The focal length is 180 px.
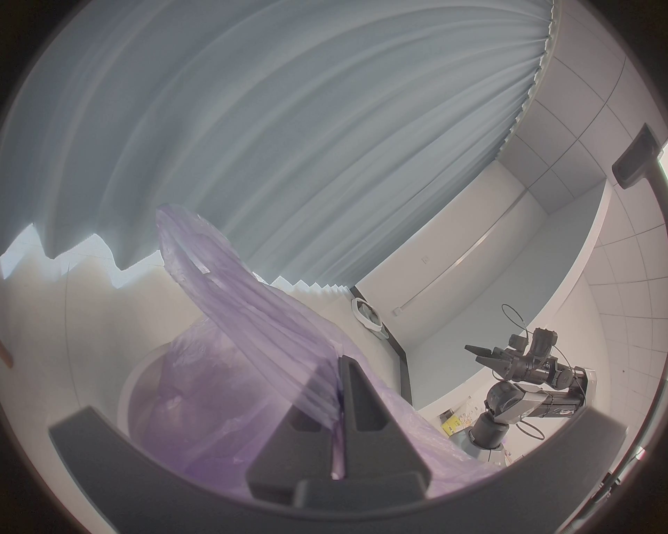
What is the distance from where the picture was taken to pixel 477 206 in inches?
70.02

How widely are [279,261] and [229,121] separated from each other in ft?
2.030

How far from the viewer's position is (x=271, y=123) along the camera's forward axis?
35.4cm

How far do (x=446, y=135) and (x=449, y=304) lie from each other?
1.771 metres

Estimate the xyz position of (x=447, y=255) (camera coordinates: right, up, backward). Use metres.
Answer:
(1.336, 0.149, -1.900)

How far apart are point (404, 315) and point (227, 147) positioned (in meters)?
2.157

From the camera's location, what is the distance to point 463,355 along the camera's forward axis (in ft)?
3.593

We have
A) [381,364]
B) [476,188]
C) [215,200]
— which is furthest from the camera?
[476,188]

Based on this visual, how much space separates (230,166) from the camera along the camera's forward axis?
38.0 cm

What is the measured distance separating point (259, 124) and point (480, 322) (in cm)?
193.7

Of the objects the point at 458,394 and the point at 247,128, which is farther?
the point at 458,394

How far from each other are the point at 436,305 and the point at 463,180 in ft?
4.615

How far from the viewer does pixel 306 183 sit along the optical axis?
0.561 metres

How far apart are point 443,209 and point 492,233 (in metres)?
0.682

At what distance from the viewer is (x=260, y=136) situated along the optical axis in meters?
0.366

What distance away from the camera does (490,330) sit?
1.059 meters

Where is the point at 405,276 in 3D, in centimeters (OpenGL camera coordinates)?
(85.4, -10.4, -203.9)

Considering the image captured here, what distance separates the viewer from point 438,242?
1941 millimetres

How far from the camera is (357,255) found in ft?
4.259

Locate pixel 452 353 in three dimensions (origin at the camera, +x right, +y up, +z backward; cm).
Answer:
(97.8, -70.0, -123.6)

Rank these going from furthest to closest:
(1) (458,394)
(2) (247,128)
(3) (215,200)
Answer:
(1) (458,394)
(3) (215,200)
(2) (247,128)

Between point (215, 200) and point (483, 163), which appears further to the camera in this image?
point (483, 163)

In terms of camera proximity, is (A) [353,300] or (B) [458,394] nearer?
(B) [458,394]
